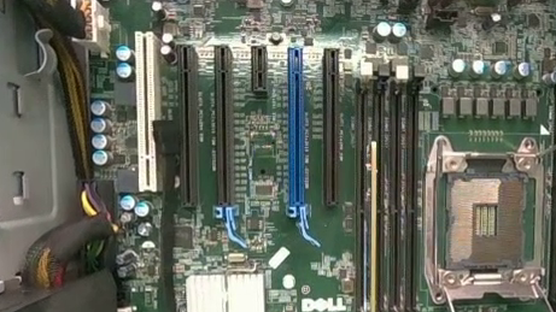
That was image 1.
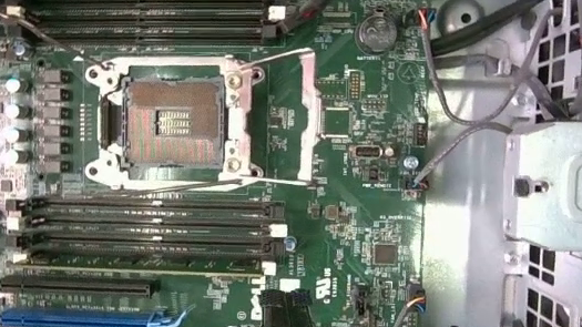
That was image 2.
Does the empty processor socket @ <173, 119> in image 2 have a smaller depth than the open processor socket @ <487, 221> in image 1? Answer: Yes
